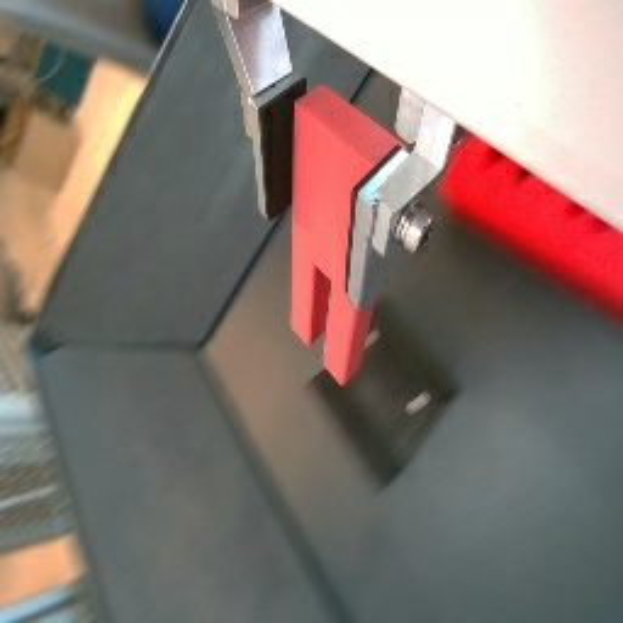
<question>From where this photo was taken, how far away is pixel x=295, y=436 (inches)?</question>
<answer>18.9 in.</answer>
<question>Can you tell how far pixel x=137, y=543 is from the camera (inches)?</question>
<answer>Roughly 17.0 in from the viewpoint.</answer>
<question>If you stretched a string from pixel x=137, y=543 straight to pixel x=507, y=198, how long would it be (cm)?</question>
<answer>The distance is about 47.8 cm.</answer>
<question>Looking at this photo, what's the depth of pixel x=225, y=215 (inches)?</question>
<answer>20.6 in, roughly.</answer>
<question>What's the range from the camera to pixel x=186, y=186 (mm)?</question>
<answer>I'd say 510 mm.</answer>
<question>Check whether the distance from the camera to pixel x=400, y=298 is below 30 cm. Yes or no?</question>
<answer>No.</answer>
